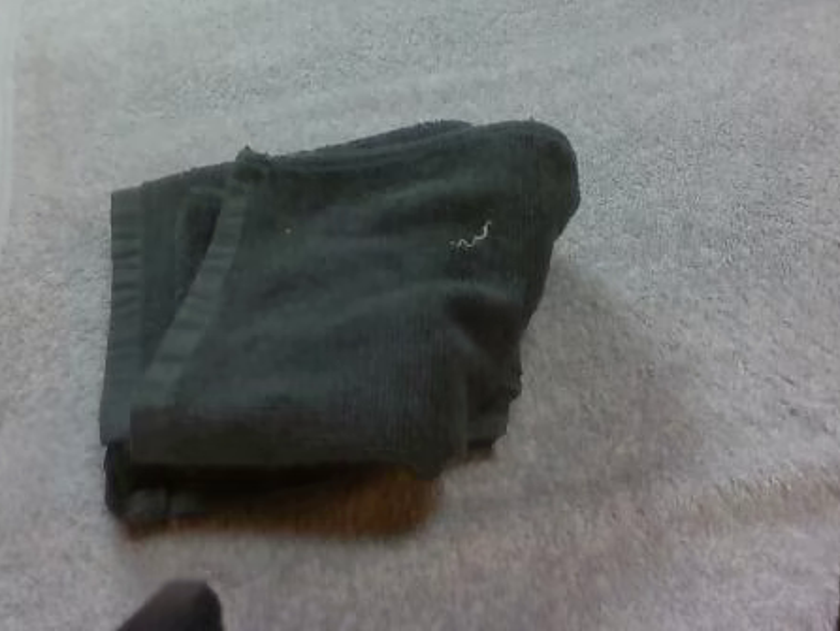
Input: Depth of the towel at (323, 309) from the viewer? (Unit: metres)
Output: 0.424 m
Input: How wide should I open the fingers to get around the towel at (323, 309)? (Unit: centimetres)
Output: 17.2 cm
